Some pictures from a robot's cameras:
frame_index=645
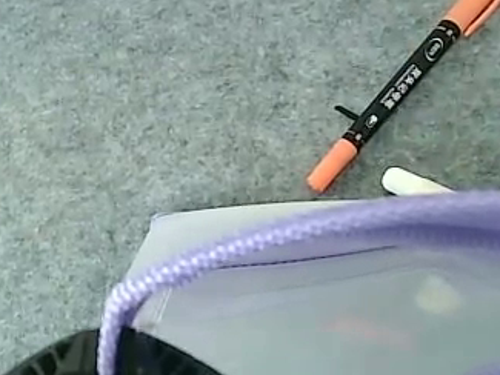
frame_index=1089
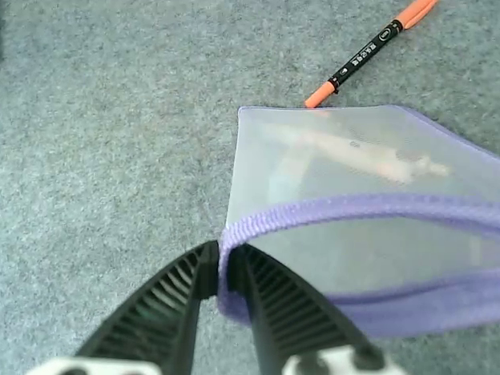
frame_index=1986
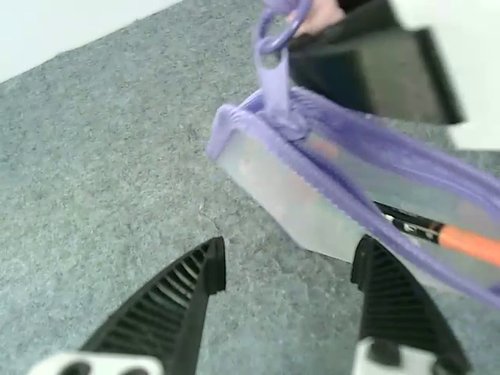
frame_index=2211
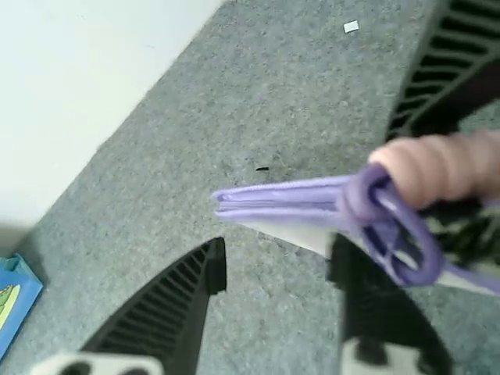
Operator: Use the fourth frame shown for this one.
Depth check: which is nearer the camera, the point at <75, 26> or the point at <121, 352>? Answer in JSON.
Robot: {"estimate": "point at <121, 352>"}
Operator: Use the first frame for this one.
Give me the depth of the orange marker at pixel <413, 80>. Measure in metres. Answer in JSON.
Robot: {"estimate_m": 0.287}
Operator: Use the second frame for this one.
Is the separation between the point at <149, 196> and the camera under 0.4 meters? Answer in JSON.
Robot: {"estimate": true}
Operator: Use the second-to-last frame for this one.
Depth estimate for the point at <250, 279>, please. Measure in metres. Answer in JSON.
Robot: {"estimate_m": 0.295}
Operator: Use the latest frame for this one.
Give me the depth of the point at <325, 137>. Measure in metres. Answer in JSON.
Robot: {"estimate_m": 0.317}
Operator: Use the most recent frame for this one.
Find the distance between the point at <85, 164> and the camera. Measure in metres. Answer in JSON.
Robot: {"estimate_m": 0.464}
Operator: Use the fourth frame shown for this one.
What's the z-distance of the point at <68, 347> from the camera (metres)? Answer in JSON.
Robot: {"estimate_m": 0.365}
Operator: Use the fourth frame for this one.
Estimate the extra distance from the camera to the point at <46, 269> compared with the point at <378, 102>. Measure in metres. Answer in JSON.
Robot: {"estimate_m": 0.115}
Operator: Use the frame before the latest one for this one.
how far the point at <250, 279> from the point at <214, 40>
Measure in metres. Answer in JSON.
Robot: {"estimate_m": 0.245}
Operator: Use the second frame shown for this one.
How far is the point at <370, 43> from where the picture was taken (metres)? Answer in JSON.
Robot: {"estimate_m": 0.253}
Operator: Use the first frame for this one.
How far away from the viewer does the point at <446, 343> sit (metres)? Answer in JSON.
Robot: {"estimate_m": 0.245}
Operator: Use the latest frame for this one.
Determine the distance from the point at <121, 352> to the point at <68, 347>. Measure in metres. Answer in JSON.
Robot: {"estimate_m": 0.350}
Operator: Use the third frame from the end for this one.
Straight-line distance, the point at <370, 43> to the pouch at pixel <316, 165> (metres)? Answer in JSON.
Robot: {"estimate_m": 0.092}
